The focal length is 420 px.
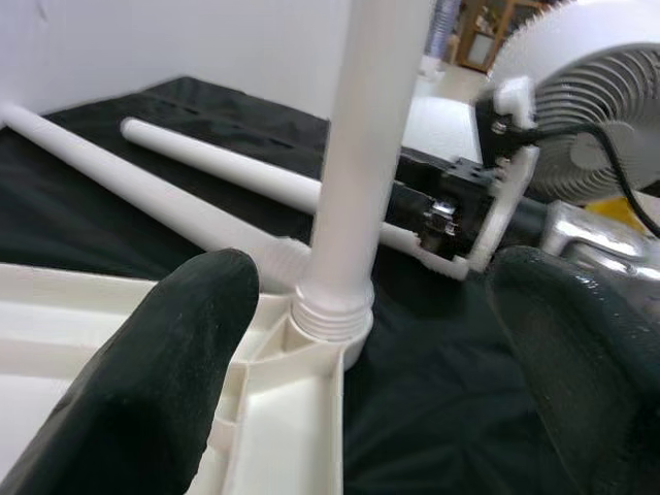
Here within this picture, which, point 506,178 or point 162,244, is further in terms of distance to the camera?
point 162,244

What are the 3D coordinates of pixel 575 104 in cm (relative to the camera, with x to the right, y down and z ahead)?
(25.7, -15.0, 43.4)

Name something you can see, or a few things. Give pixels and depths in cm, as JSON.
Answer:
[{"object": "white fan", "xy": [588, 104], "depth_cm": 43.1}]

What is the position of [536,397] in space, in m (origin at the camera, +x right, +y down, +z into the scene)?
(0.041, 0.029, 0.082)

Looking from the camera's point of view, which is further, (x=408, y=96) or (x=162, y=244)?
(x=162, y=244)

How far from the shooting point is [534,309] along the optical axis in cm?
8.3

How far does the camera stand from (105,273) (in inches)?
13.19

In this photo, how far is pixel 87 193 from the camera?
0.423m

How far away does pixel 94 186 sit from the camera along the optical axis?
17.12 inches

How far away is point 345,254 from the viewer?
252 mm

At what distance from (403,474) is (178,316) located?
0.223m

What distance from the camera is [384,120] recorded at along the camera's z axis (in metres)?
0.214

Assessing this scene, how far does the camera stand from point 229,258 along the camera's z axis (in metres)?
0.092

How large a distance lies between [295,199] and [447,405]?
0.237 m

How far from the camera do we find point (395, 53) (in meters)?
0.199

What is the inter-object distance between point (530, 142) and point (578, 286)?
0.660 ft

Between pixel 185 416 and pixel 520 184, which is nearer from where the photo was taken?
pixel 185 416
